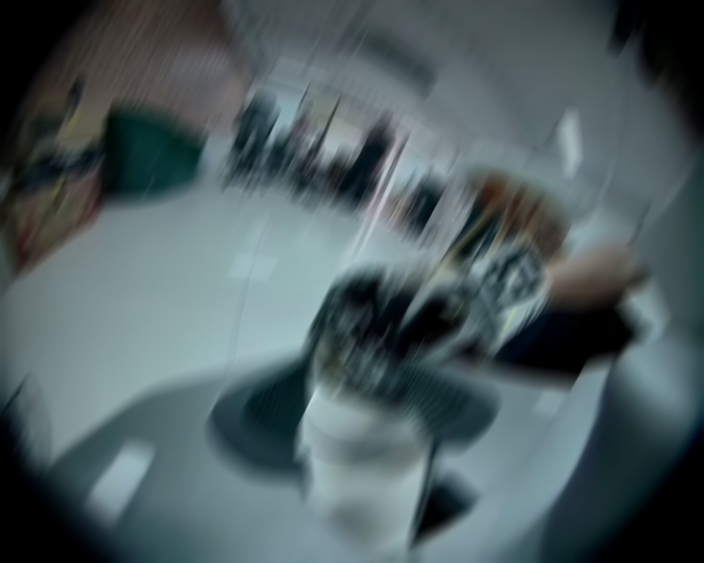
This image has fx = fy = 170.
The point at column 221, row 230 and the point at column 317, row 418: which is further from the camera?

point at column 221, row 230

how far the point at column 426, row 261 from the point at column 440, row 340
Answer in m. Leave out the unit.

1.830

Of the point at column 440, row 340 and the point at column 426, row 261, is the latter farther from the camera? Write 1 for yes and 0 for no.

1

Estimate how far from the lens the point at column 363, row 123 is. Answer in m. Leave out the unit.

3.773

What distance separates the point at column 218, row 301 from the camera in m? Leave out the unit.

0.437

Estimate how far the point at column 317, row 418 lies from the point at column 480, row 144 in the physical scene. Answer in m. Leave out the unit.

5.445

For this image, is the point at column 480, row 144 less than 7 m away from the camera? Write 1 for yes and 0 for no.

1

